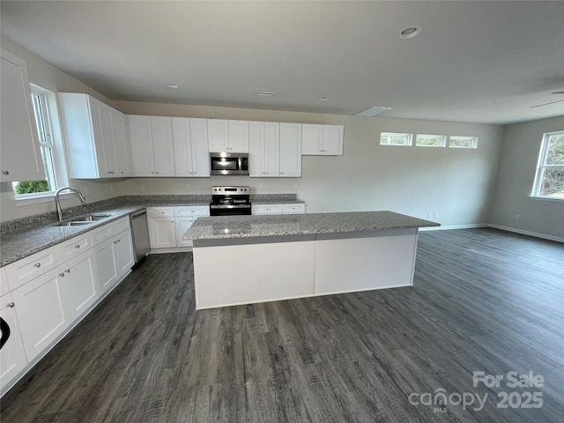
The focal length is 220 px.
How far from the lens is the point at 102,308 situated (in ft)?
8.03

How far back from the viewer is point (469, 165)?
5949 millimetres

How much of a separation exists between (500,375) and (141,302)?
136 inches

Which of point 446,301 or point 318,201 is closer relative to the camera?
point 446,301

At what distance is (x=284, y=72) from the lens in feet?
9.14

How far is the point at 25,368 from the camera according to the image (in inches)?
65.2

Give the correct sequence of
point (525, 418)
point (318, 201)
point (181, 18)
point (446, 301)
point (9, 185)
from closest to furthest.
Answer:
point (525, 418), point (181, 18), point (9, 185), point (446, 301), point (318, 201)

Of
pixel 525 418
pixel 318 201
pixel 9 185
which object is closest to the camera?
pixel 525 418

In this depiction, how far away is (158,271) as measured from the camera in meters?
3.36

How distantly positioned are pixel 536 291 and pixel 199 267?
14.2ft

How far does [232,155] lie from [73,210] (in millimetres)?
2493

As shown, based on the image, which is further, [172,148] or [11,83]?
[172,148]

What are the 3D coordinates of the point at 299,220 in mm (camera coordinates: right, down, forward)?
(209, 113, 2660)

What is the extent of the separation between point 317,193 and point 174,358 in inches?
162

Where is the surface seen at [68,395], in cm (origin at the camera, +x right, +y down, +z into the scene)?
(-147, 126, 150)

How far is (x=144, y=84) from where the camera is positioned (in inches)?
126

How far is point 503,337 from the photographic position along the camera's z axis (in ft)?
6.79

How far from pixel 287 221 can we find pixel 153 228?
2757 millimetres

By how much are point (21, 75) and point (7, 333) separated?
83.7 inches

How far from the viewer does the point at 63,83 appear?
2809 millimetres

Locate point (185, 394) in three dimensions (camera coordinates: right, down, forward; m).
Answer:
(-0.67, 1.27, 1.52)

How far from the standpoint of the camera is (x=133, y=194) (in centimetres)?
435

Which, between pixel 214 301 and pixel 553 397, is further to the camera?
pixel 214 301
